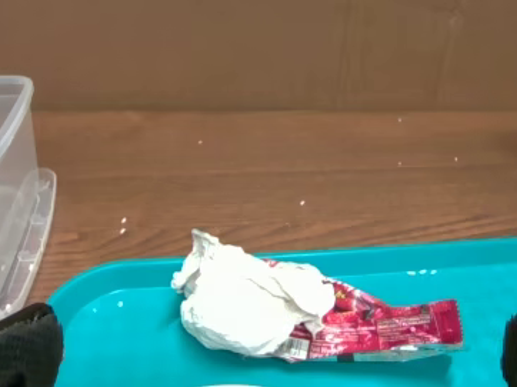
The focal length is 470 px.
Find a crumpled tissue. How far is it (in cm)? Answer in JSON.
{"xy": [247, 300], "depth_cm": 27.2}
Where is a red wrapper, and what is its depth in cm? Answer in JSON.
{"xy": [390, 326], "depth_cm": 28.0}
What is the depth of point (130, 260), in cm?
32.4
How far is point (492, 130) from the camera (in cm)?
61.8
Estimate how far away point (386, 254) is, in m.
0.357
